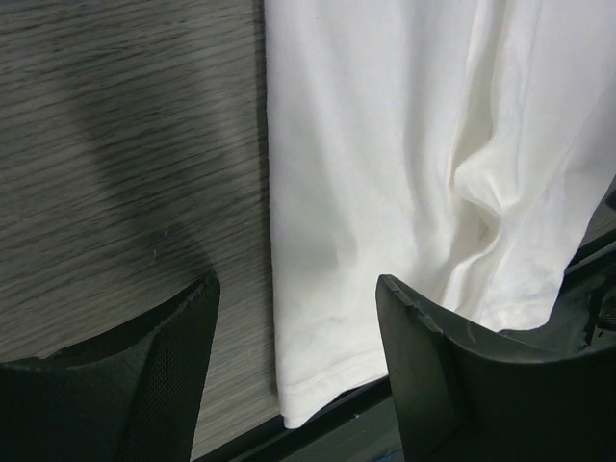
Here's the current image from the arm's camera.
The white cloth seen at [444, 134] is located 8.7 cm from the end effector's fingertips.
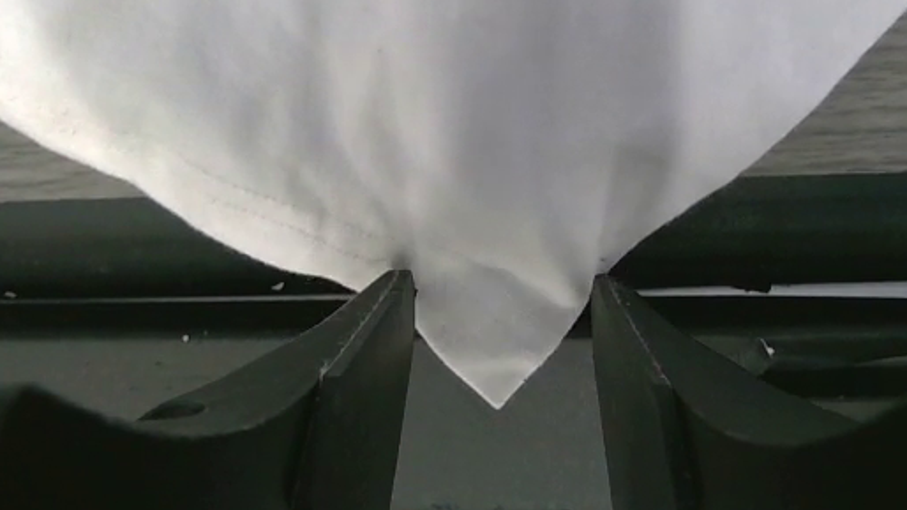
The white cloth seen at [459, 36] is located 6.0 cm from the end effector's fingertips.
